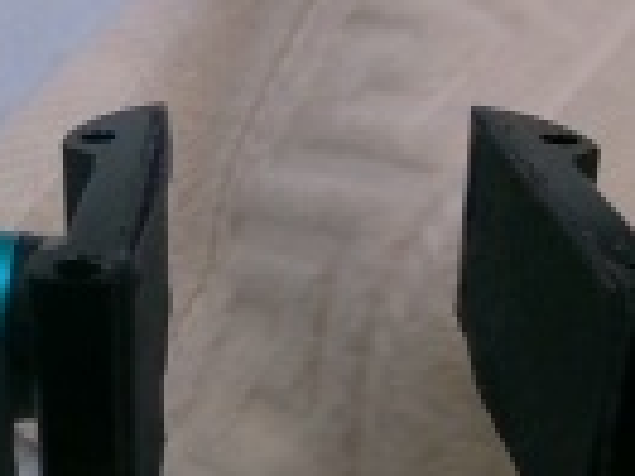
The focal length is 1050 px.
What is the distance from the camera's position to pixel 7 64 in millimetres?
182

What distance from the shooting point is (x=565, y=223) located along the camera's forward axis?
86mm

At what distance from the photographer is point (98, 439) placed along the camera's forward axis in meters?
0.076

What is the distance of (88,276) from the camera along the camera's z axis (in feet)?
0.243

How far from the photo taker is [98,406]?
7.6cm
